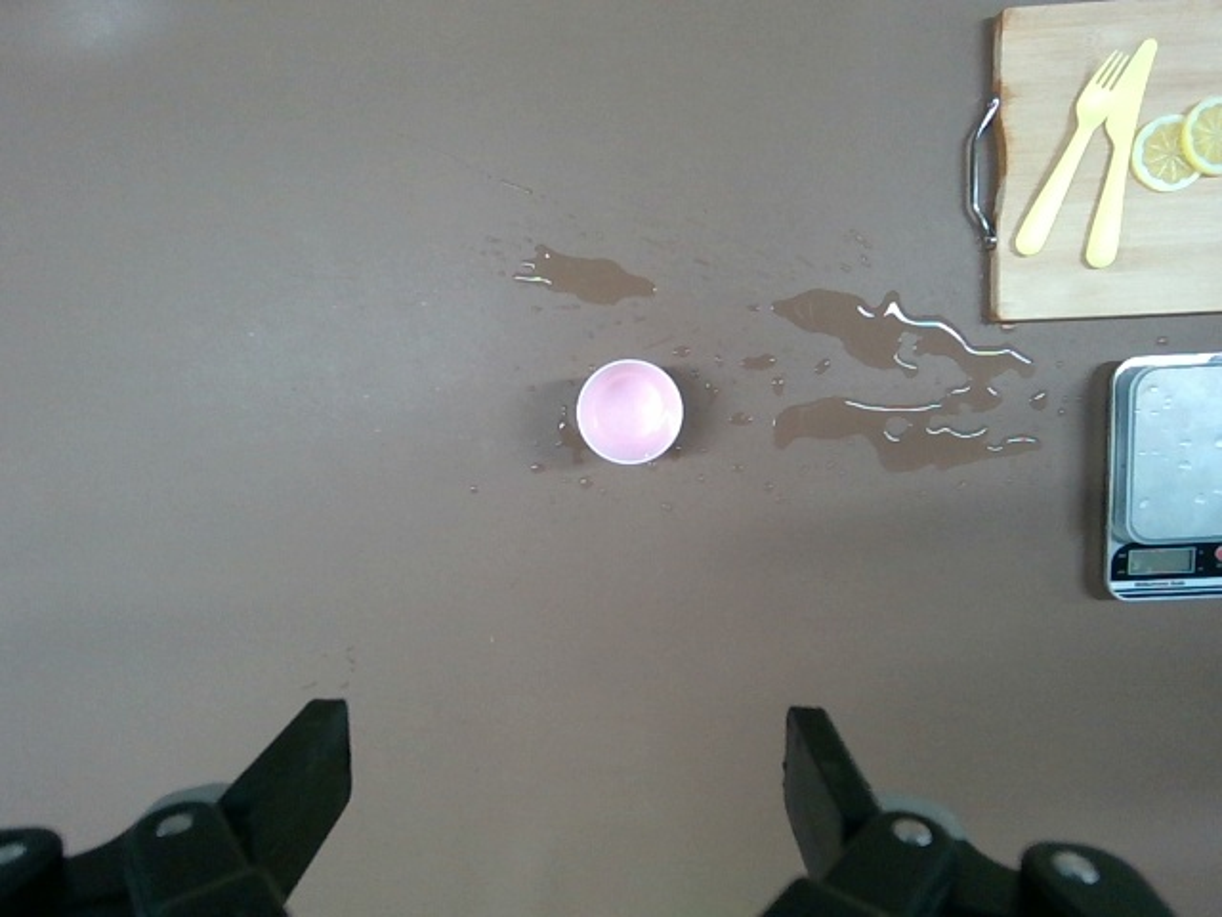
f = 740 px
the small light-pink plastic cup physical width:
7.9cm
